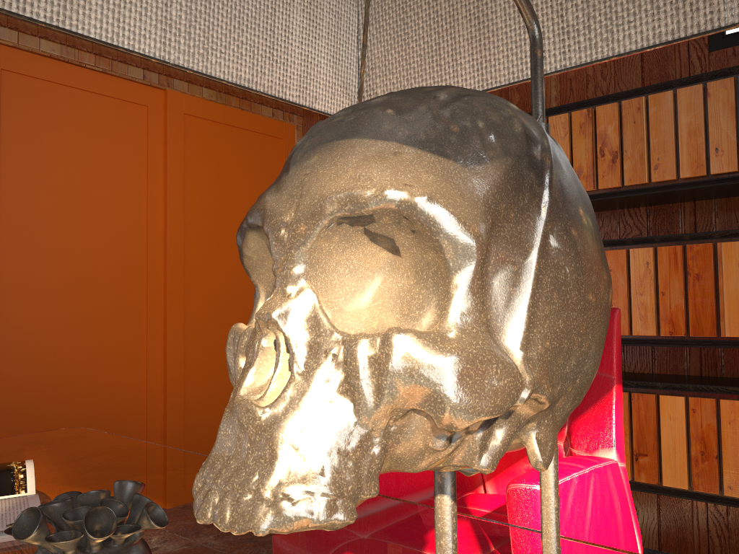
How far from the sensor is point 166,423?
122 inches

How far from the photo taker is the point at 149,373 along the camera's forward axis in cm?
307

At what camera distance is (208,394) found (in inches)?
130

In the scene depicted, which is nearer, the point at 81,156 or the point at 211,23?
the point at 211,23

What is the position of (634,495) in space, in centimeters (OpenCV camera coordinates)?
(106, 88, 257)

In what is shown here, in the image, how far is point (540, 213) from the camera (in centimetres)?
21

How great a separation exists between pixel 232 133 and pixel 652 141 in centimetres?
216

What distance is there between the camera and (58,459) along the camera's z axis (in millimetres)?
1423

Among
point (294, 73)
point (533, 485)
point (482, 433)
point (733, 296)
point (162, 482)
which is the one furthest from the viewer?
point (733, 296)

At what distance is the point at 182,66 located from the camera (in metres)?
0.35

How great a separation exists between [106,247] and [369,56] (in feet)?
9.10

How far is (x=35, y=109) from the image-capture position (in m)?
2.73

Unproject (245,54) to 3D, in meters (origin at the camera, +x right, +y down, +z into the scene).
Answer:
(-0.07, -0.13, 0.38)

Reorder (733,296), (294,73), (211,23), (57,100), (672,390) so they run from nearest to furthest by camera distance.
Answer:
(211,23)
(294,73)
(733,296)
(672,390)
(57,100)

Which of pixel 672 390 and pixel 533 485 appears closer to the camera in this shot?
pixel 533 485

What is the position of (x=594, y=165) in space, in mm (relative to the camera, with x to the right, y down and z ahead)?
(840, -417, 2391)

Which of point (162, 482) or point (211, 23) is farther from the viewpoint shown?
point (162, 482)

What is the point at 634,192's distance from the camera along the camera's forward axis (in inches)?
91.0

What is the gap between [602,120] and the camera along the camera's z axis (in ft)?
7.79

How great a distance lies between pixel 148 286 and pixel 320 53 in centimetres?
286

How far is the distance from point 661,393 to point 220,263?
86.6 inches

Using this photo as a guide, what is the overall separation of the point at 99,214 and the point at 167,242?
0.34m

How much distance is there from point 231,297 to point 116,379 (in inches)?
29.1
